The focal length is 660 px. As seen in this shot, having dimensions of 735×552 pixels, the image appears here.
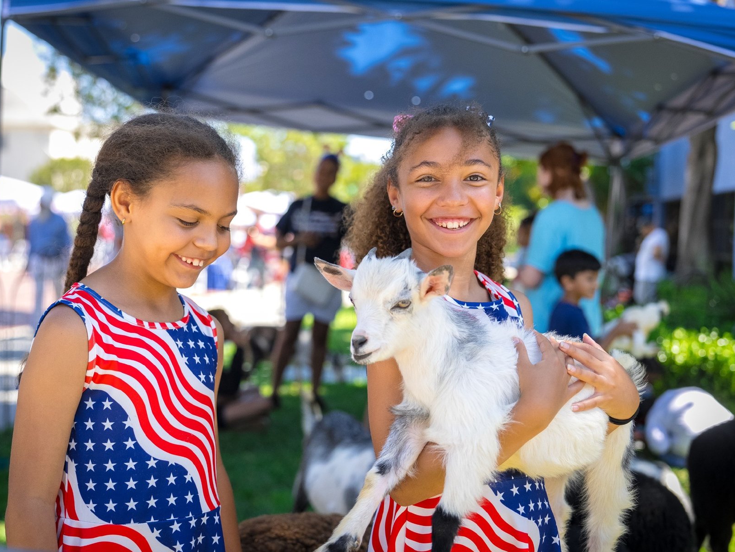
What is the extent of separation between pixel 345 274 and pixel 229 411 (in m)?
5.00

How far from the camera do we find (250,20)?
543 centimetres

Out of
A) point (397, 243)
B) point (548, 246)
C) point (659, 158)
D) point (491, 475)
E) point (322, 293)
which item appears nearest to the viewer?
point (491, 475)

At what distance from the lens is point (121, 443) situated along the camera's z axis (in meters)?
1.77

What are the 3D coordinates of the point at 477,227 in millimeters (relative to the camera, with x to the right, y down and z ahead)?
(335, -148, 2023)

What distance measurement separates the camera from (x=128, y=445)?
178cm

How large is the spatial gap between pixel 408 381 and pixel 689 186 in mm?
15403

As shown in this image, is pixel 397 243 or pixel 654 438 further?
pixel 654 438

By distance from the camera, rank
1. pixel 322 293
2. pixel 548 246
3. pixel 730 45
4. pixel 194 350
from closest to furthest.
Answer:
pixel 194 350 → pixel 730 45 → pixel 548 246 → pixel 322 293

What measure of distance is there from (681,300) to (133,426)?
11.6 meters

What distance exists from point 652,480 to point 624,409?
1.57 m

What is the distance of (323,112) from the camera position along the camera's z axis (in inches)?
311

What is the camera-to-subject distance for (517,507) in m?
1.91

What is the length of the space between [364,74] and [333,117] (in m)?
1.31

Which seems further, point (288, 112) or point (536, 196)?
point (536, 196)

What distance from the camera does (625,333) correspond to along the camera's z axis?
552 centimetres

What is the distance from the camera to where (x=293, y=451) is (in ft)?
19.7

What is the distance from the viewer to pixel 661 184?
85.0 feet

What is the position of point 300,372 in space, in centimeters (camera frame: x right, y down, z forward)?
(-67, 97, 662)

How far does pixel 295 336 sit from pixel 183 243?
17.4ft

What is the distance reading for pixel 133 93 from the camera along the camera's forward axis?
6.57 meters

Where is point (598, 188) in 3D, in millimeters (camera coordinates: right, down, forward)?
(9858, -3712, 28300)

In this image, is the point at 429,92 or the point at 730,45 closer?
the point at 730,45
